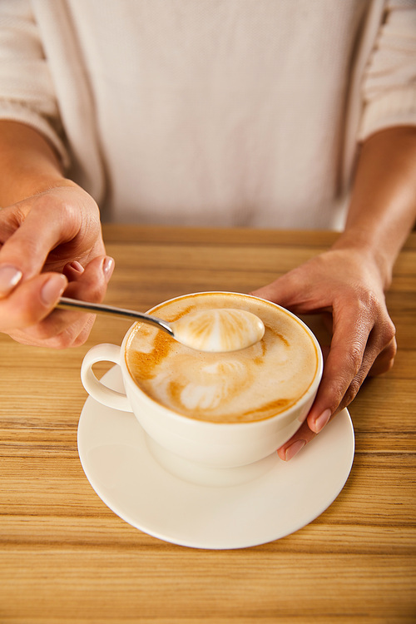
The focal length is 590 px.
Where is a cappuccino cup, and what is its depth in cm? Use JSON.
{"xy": [214, 390], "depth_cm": 30.6}
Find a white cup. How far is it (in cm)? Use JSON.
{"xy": [200, 436], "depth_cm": 28.2}
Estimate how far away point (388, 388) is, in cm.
39.3
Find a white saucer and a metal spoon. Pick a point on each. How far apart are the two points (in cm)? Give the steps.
White saucer: pixel (200, 503), depth ≈ 30.1 cm
Metal spoon: pixel (190, 325), depth ≈ 33.1 cm
Offset in the image plane ≈ 9.1 cm
Depth offset = 33.1 − 30.1 = 3.0 cm
Distance = √(offset in the image plane² + depth offset²) = √(9.1² + 3.0²) = 9.6 cm
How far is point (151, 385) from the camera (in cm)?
30.8
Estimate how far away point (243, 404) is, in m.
0.30
